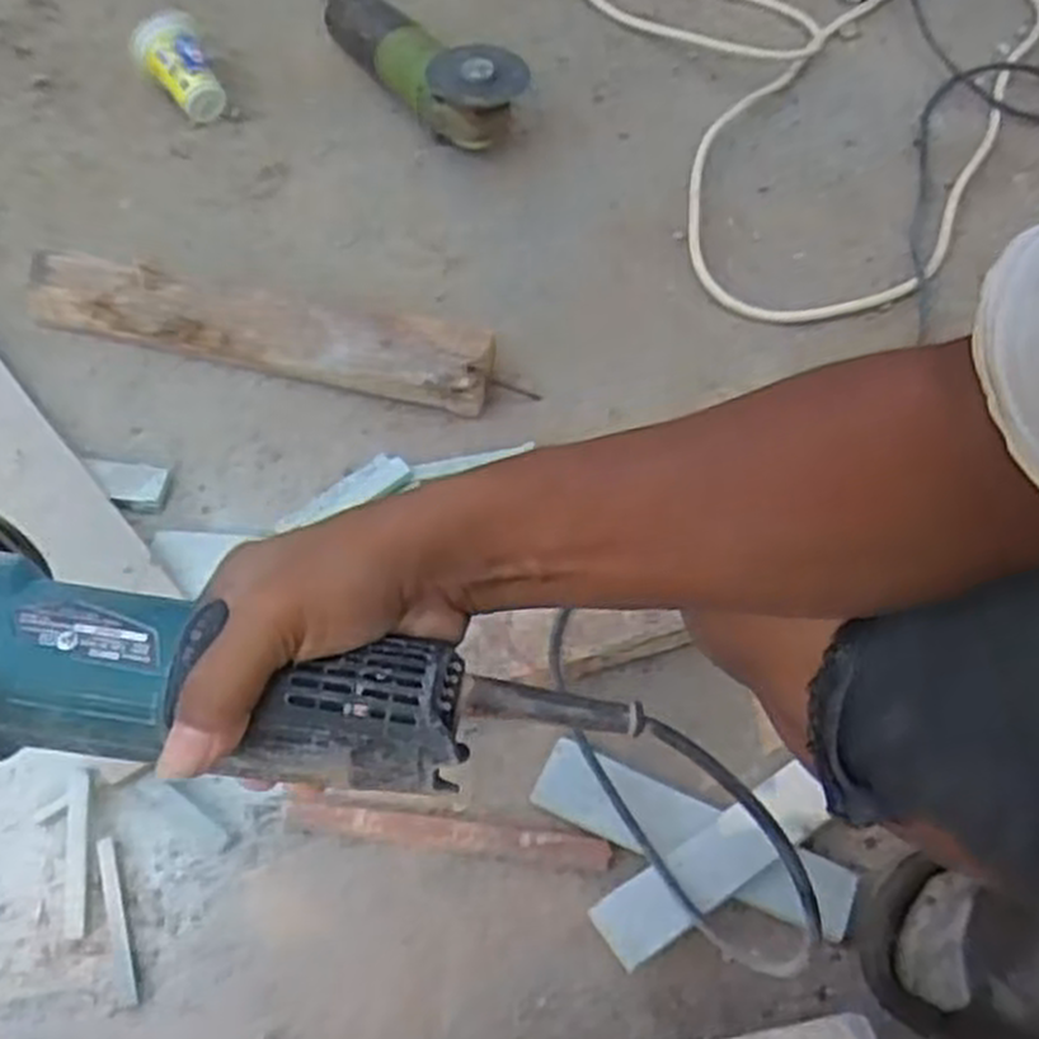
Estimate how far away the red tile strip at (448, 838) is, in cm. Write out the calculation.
Opposite edges: (284, 808), (611, 856)
True size ≈ 20.4 cm
Size in the image = √((611 − 284)² + (856 − 808)²) = 331 px
Focal length ≈ 1020 px
Depth = focal length × true size ÷ size in the image = 1020 × 20.4 ÷ 331 = 62.9 cm
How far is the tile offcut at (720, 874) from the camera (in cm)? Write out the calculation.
Opposite edges: (606, 943), (819, 783)
True size ≈ 15.9 cm
Size in the image = √((819 − 606)² + (943 − 783)²) = 266 px
Depth = focal length × true size ÷ size in the image = 1020 × 15.9 ÷ 266 = 61.0 cm
